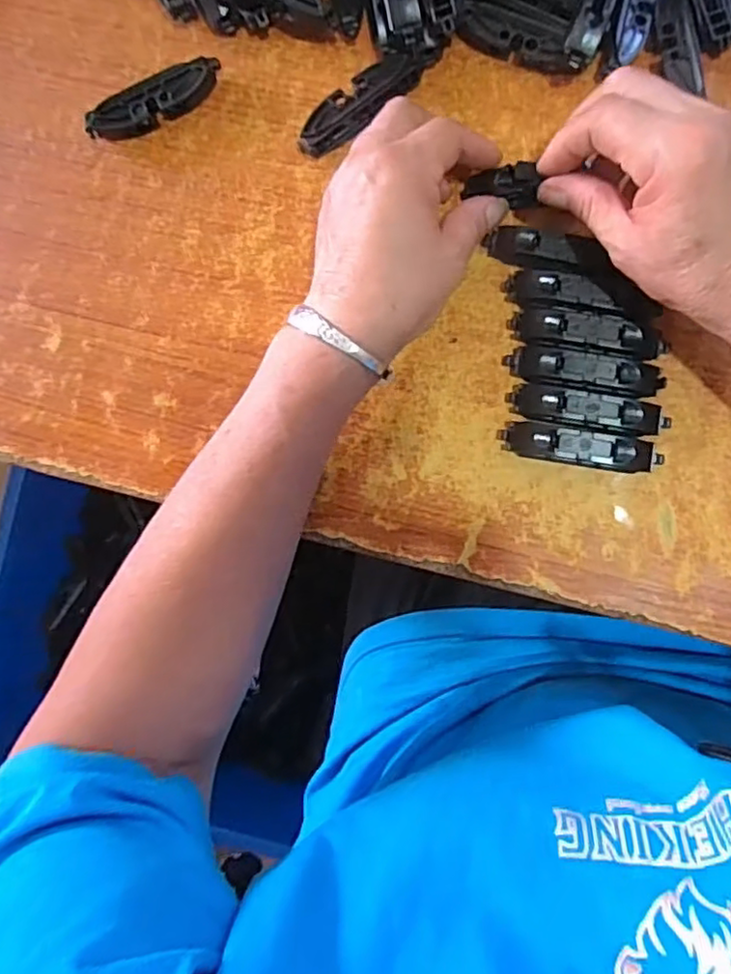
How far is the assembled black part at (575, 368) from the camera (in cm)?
33.8
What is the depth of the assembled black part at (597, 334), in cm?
34.0
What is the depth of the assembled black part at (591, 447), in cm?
33.4
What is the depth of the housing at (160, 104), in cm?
36.6
